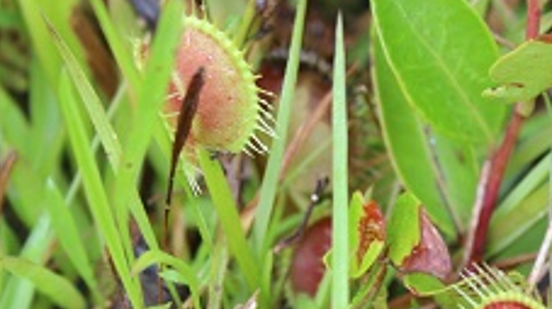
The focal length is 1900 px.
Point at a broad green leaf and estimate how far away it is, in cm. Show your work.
Position in the image: (419, 149)
Endpoints: (370, 37), (458, 225)
Apparent span = √((458 − 370)² + (225 − 37)²) = 208 px
Actual span ≈ 2.7 cm
Distance = focal length × actual span ÷ apparent span = 1900 × 2.7 ÷ 208 = 24.7 cm
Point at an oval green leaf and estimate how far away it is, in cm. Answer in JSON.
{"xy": [436, 52], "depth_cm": 23.2}
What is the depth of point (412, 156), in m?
0.250
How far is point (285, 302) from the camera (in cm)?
25.5
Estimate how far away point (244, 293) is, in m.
0.251
